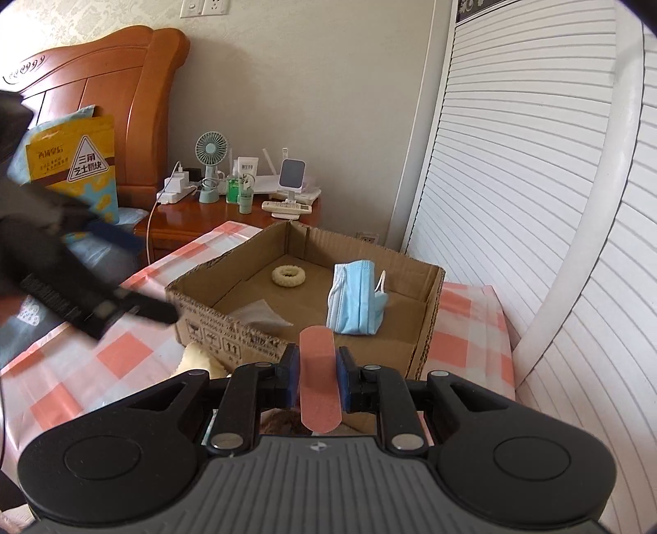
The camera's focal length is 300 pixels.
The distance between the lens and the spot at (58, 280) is 11.0 centimetres.
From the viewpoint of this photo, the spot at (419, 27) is 70.7 centimetres away.
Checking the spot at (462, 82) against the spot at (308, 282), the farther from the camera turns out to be the spot at (462, 82).
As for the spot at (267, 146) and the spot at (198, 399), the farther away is the spot at (267, 146).
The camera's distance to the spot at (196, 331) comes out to 28.9 centimetres.
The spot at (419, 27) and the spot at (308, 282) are 95.1 centimetres apart.
